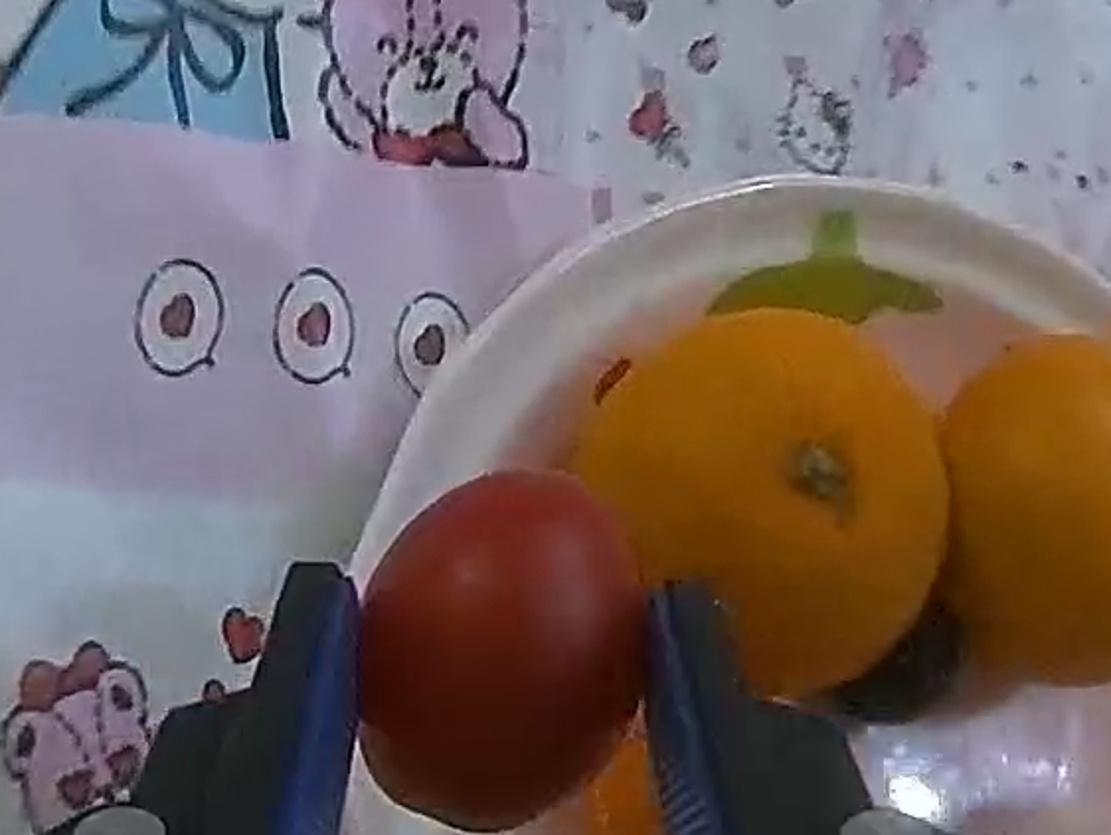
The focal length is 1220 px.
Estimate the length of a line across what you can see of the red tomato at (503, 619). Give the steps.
Actual span ~ 3.9 cm
Edge pixels: (503, 471), (503, 830)
Span in pixels = 830 - 471 = 359 px
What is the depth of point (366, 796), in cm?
16.3
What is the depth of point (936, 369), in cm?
23.0
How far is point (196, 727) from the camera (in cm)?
9.4
